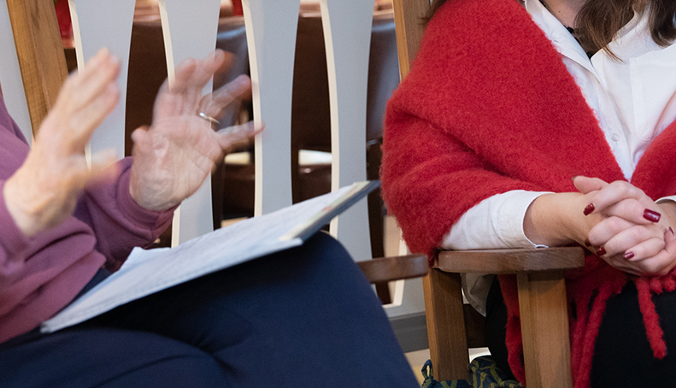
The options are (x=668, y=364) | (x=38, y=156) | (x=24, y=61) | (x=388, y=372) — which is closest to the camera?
(x=38, y=156)

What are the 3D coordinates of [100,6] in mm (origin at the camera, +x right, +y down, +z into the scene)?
(-348, -275, 1825)

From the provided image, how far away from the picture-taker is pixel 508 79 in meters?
1.66

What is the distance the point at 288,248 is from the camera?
1.20 meters

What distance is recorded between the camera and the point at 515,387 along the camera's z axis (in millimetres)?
1587

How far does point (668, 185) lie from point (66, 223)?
783 mm

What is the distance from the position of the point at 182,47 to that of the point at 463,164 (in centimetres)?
51

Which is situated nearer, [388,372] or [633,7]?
[388,372]

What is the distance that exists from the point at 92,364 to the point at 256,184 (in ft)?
2.64

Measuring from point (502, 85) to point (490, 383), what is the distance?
39 centimetres

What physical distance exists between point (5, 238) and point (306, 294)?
32cm

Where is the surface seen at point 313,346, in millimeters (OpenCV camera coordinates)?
(-23, 141, 1179)

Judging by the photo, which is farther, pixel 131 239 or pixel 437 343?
pixel 437 343

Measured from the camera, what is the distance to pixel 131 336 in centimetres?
123

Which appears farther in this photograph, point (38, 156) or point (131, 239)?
point (131, 239)

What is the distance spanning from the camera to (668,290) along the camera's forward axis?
148 cm

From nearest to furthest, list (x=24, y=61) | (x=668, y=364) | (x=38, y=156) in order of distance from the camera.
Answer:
1. (x=38, y=156)
2. (x=668, y=364)
3. (x=24, y=61)

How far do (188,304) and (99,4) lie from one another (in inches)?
27.7

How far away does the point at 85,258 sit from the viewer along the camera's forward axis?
1339 mm

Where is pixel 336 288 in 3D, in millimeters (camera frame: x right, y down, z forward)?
(-2, 91, 1230)

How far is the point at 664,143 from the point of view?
5.37 ft

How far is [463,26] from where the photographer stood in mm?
1722

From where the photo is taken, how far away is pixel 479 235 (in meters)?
1.56
